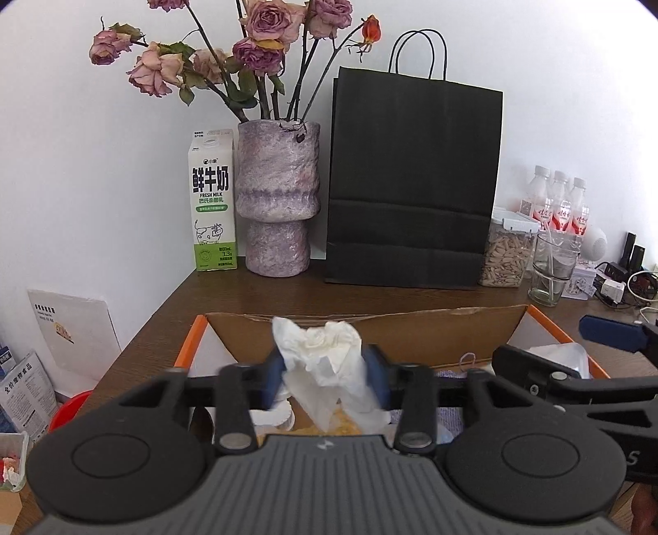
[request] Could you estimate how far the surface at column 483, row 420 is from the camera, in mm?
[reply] ~62 millimetres
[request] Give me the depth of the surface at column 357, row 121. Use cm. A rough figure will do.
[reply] ~39 centimetres
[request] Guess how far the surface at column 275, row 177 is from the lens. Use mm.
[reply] ~406 millimetres
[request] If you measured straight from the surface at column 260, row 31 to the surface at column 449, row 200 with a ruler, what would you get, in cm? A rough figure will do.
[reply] ~34 centimetres
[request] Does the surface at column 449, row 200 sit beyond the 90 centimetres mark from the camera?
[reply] No
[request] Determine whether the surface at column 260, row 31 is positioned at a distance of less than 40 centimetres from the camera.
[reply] Yes
